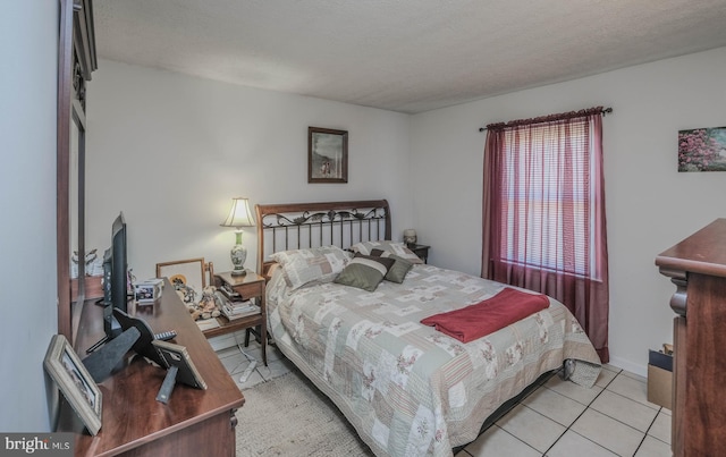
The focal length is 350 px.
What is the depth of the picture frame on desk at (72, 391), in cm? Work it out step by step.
Endpoints: (49, 344), (102, 423)
Physical size ≈ 25.0 cm
Apparent size = √((102 − 49)² + (423 − 344)²) = 95 px
Depth = focal length × physical size ÷ apparent size = 350 × 25.0 ÷ 95 = 92.1 cm
